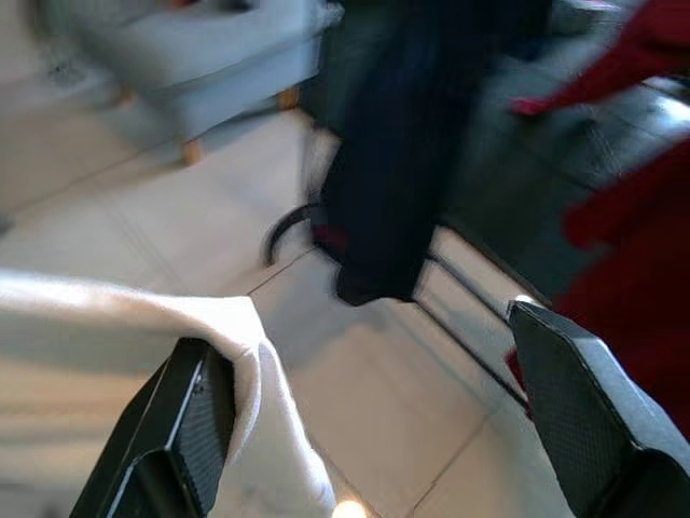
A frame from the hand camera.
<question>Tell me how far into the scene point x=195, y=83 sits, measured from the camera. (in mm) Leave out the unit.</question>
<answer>904</answer>
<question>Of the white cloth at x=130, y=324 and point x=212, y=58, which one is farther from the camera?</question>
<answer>point x=212, y=58</answer>
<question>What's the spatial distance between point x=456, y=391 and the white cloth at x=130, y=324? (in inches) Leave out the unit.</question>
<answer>36.3</answer>
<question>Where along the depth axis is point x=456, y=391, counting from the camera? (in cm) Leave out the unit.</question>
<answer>92.0</answer>
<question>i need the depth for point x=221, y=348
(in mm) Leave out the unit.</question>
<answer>84</answer>
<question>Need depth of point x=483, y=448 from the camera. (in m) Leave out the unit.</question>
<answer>0.865</answer>
